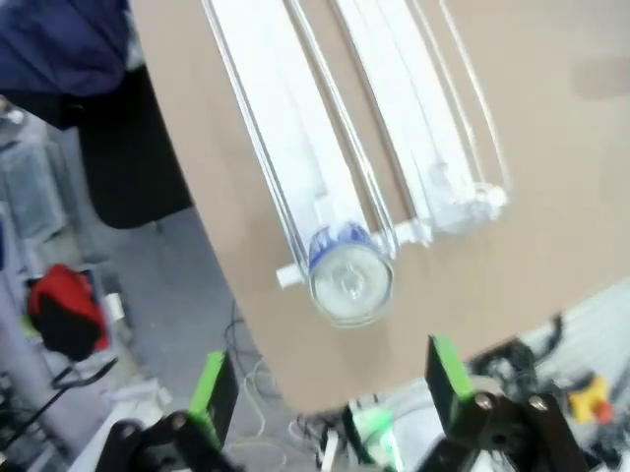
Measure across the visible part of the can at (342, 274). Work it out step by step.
Real size ~ 5.0 cm
Endpoints: (309, 274), (392, 274)
Apparent size = 392 - 309 = 83 px
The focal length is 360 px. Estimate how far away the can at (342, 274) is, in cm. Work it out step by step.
Depth = focal length * real size / apparent size = 360 * 5.0 / 83 = 21.7 cm
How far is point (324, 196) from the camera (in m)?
0.333
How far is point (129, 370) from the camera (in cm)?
139.0
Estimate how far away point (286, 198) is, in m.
0.335
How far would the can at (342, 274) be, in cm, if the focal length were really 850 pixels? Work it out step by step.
Depth = focal length * real size / apparent size = 850 * 5.0 / 83 = 51.2 cm
